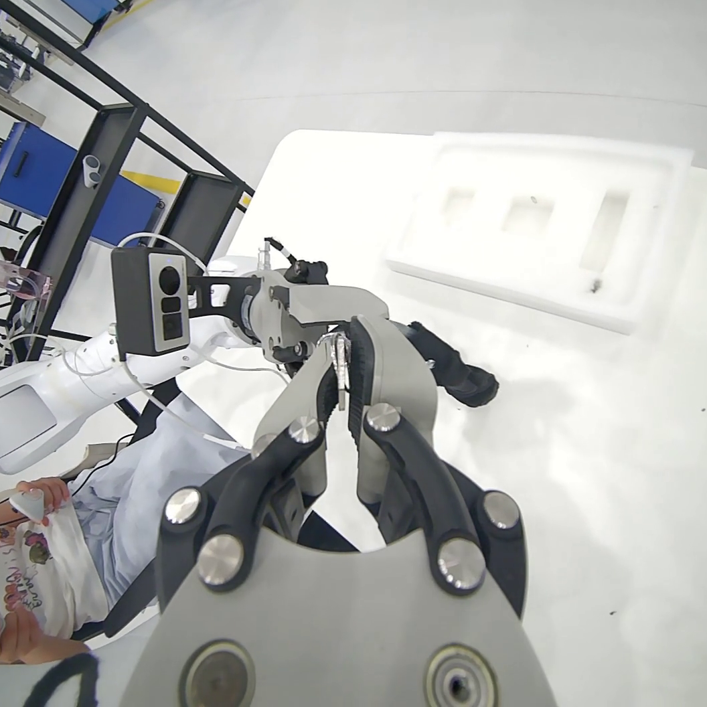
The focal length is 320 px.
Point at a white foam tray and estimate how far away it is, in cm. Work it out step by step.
Pixel: (558, 224)
Opposite edges: (426, 178), (662, 243)
Size in the image = sqrt((662 - 426)^2 + (243 - 178)^2) = 245 px
Physical size ≈ 29.1 cm
Distance = focal length * physical size / size in the image = 320 * 29.1 / 245 = 38.0 cm
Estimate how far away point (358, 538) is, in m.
0.429
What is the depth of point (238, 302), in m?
0.291
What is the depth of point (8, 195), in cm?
130.6
